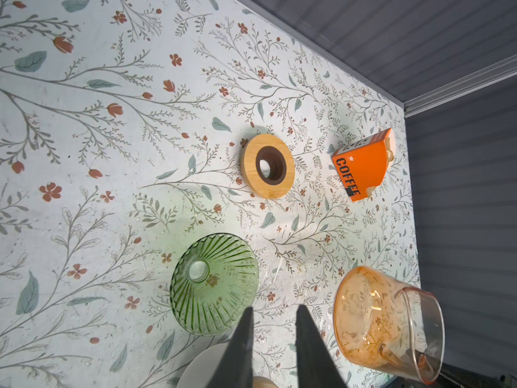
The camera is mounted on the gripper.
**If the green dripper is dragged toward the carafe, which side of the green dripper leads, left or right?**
Right.

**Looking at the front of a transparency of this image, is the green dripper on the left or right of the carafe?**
Left.

